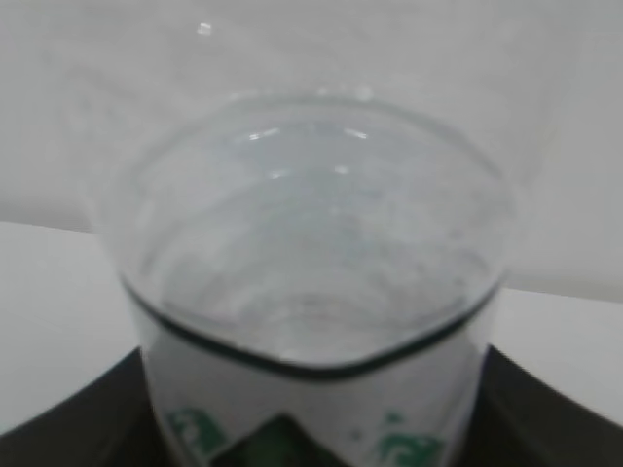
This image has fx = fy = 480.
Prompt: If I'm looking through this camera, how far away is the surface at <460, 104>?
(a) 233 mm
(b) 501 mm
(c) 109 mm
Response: (a)

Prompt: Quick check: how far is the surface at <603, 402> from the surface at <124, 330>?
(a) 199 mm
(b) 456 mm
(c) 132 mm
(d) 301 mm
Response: (a)

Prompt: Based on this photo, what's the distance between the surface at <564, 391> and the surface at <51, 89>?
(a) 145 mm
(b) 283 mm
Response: (b)

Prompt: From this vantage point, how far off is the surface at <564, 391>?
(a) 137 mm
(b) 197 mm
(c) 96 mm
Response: (b)

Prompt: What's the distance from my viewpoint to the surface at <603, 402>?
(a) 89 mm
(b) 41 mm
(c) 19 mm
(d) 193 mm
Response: (d)

